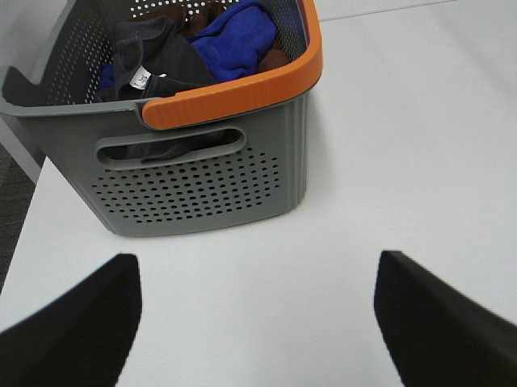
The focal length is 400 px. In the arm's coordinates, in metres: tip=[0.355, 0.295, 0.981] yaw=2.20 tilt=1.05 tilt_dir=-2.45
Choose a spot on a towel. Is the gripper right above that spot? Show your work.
Towel: pixel (154, 56)
Going straight down, the gripper lands: below the image
Offset right in the image ≈ -0.143 m
Offset up in the image ≈ 0.383 m
Image right, in the arm's axes = (cos(yaw), sin(yaw)) = (cos(2.20), sin(2.20)) = (-0.589, 0.808)
Image up, in the arm's axes = (-sin(yaw), cos(yaw)) = (-0.808, -0.589)
Move = offset right × image right + offset up × image up = -0.143 × (-0.589, 0.808) + 0.383 × (-0.808, -0.589) = (-0.225, -0.341) m
New position = tip + move = (0.355, 0.295) + (-0.225, -0.341) = (0.130, -0.046) m
Distance to move = √((-0.225)² + (-0.341)²) = 0.409 m
Lined up (within 0.02 m)? 0.409 ≥ 0.02, so no
